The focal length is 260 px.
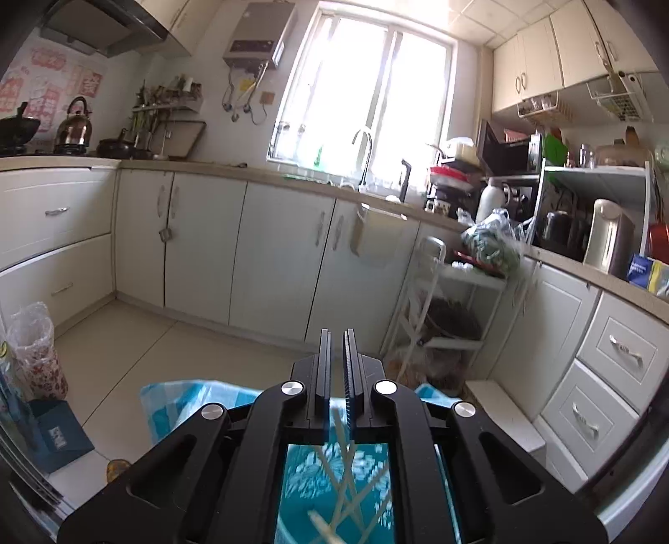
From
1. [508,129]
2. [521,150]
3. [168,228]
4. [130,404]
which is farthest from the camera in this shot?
[508,129]

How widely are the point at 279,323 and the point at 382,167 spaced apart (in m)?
1.120

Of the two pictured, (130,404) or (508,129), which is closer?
(130,404)

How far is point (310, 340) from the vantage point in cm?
116.6

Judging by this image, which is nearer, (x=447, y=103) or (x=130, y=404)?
(x=130, y=404)

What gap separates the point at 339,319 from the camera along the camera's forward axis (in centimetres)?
113.4

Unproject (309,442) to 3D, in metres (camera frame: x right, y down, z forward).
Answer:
(-0.007, 0.053, 0.067)

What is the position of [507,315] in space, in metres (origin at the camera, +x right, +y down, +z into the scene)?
(0.690, 0.172, 0.840)

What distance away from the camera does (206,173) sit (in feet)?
3.055

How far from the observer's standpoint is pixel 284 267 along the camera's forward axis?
105.7 centimetres

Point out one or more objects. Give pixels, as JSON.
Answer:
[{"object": "basket", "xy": [334, 481]}]

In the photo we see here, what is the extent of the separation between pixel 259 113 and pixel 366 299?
1.269 m

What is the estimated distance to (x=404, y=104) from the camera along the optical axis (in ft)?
4.696

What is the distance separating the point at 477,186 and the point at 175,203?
5.069ft

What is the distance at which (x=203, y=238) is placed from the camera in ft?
3.303

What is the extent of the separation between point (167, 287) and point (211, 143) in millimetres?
932

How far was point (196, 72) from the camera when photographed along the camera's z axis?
1.171 m

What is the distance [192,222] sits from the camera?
0.983 meters
